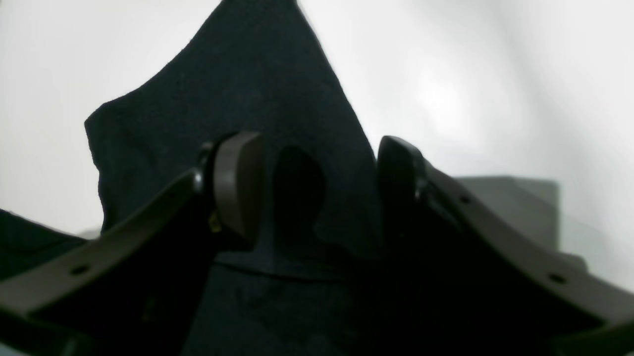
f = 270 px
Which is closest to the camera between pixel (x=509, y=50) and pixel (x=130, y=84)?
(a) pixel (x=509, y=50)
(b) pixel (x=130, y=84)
(a) pixel (x=509, y=50)

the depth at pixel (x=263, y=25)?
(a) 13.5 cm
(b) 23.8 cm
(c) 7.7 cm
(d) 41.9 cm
(a) 13.5 cm

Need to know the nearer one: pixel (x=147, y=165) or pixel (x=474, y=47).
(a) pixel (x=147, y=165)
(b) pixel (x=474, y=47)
(b) pixel (x=474, y=47)

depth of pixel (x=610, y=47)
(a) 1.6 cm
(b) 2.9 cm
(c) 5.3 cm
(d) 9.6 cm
(d) 9.6 cm

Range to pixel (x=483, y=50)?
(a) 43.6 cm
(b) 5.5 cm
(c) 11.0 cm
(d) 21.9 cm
(c) 11.0 cm

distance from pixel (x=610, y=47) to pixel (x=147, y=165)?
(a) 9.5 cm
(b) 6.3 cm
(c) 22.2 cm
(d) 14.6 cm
(c) 22.2 cm

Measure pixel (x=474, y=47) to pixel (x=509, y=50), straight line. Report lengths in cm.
1.3 cm.

